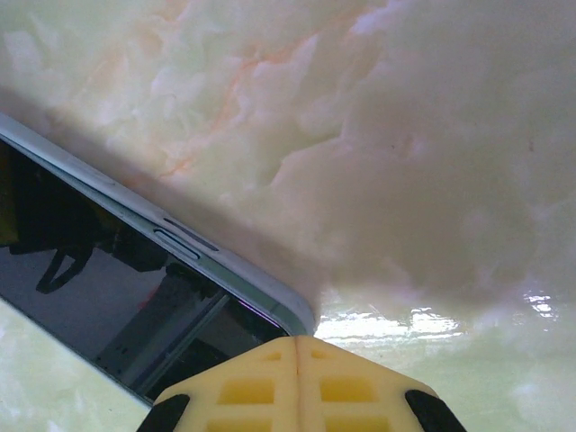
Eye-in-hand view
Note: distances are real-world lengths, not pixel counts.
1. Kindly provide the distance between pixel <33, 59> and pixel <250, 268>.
10.9 cm
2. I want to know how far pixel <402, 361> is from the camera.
11.5 cm
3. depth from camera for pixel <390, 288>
11.0 cm
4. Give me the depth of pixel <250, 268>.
12.0 cm
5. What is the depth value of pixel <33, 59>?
12.6 cm
